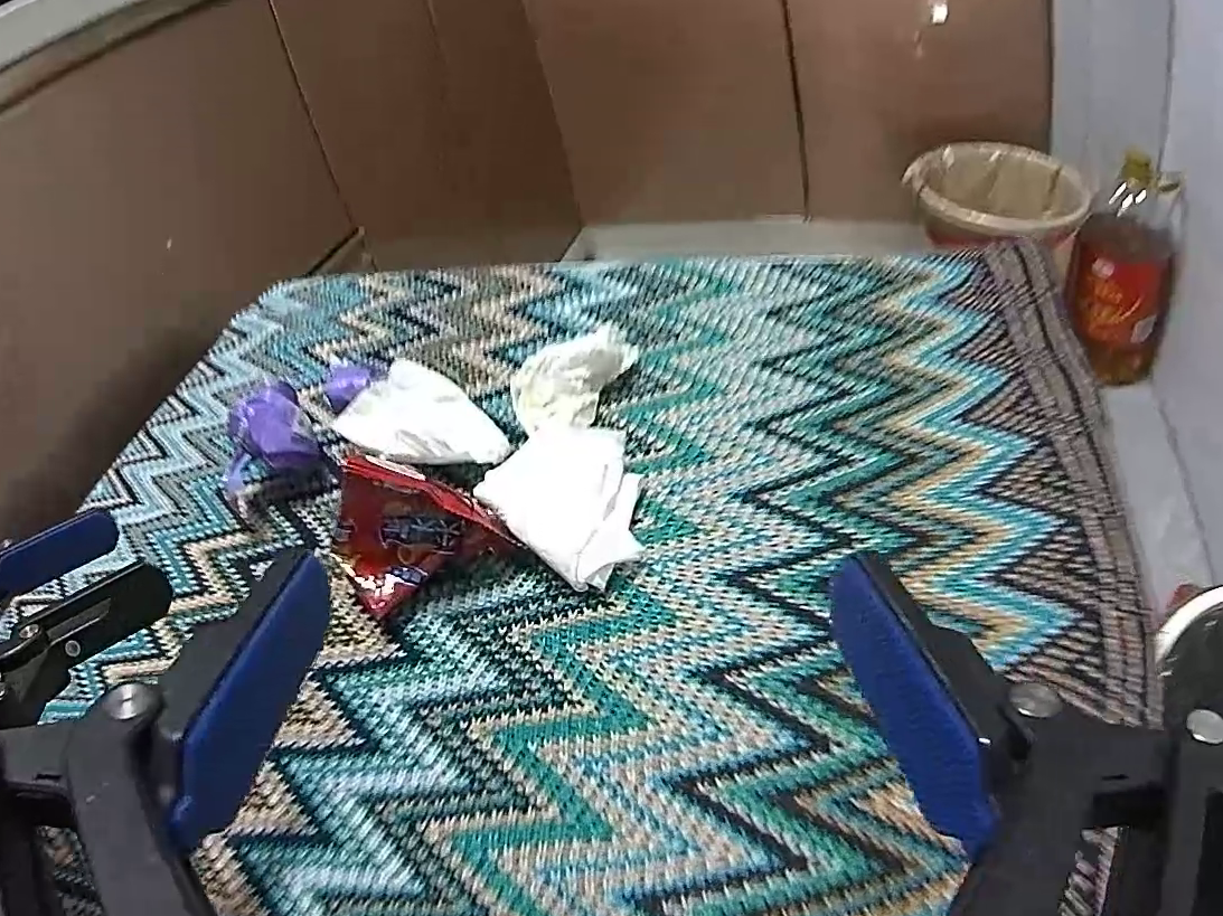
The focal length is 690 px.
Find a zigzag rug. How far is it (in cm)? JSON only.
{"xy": [533, 812], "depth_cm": 19.8}
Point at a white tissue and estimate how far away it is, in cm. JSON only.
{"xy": [564, 377], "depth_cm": 34.1}
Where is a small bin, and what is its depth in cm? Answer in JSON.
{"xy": [974, 190], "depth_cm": 91.9}
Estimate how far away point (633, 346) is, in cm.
35.9
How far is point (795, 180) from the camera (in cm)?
116.3
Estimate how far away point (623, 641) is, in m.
0.246
